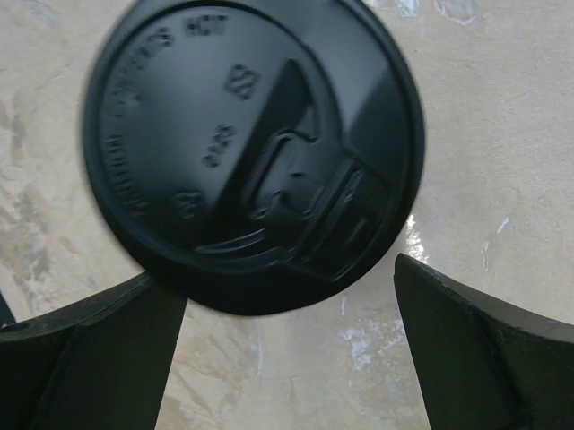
far object the point at (356, 351) vs the point at (240, 189):
point at (356, 351)
the point at (240, 189) distance from the point at (93, 363) (centimetres):
5
camera depth of the point at (420, 22) (centimetres):
17
farther from camera (the point at (93, 363) vs the point at (263, 323)):
point at (263, 323)
the point at (231, 251) observed depth (centimetres):
9
the point at (362, 40) camera range (centimetres):
8
